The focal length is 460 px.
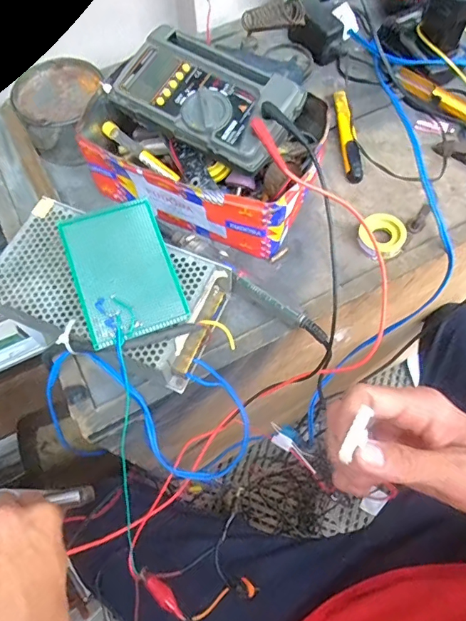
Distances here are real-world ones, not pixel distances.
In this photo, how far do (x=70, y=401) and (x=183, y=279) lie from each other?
0.15m

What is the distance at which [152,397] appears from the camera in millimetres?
412

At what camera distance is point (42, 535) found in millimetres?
328

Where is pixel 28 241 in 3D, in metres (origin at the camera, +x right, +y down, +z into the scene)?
(-0.188, -0.064, 0.420)

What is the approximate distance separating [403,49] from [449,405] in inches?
17.94

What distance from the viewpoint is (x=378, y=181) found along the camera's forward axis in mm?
508

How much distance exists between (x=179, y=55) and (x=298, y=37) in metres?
0.23

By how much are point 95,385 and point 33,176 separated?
0.863 feet

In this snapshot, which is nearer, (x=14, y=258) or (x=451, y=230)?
(x=14, y=258)

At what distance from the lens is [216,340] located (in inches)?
17.21

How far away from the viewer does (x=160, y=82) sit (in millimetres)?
437

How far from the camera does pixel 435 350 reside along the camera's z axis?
66.3cm

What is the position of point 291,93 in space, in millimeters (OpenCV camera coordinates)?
(55, -202, 424)

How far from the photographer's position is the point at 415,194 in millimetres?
501

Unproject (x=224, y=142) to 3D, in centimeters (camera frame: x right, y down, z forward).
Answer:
(-0.8, -15.3, 41.7)

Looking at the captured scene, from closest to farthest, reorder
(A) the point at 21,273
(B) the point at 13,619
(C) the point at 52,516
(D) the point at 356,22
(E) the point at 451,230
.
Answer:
(B) the point at 13,619, (C) the point at 52,516, (A) the point at 21,273, (E) the point at 451,230, (D) the point at 356,22

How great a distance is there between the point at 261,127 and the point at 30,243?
0.763 feet

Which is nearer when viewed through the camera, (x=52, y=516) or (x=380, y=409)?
(x=380, y=409)

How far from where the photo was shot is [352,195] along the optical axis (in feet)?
1.66

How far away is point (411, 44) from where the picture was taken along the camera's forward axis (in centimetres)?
54.4

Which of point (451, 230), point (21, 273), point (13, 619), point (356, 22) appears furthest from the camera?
point (356, 22)

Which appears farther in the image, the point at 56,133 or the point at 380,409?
the point at 56,133

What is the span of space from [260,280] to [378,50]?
1.052 feet
